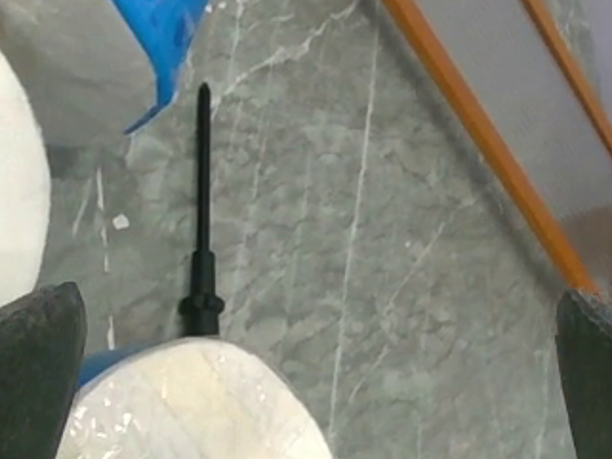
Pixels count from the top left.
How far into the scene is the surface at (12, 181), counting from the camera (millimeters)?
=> 167 millimeters
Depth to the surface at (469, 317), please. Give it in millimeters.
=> 521 millimeters
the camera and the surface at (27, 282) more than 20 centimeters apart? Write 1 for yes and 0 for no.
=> 0
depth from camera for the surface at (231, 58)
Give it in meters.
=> 0.397 meters
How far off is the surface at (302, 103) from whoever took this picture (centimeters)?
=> 43.2 centimeters
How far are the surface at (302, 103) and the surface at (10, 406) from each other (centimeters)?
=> 32.7 centimeters
